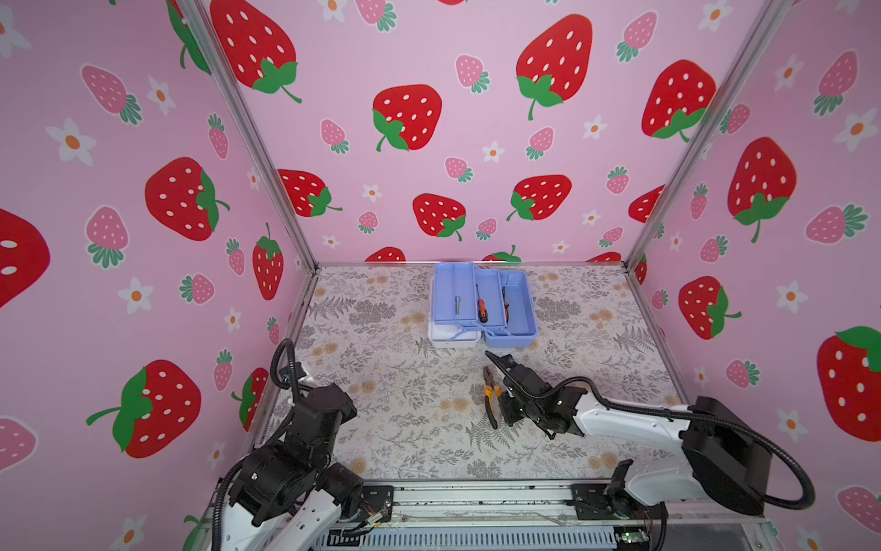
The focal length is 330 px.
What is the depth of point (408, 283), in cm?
118.7
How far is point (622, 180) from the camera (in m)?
1.027
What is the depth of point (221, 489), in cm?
44.3
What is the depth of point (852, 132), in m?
0.569
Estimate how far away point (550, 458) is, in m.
0.821
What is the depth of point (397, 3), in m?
0.713
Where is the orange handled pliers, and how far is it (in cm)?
(507, 306), 110.8 cm
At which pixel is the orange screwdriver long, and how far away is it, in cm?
(482, 309), 99.9 cm
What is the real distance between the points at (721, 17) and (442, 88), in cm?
62.2
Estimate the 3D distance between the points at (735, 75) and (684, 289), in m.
0.539
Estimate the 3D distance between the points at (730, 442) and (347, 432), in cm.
78.2
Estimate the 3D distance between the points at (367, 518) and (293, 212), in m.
0.904
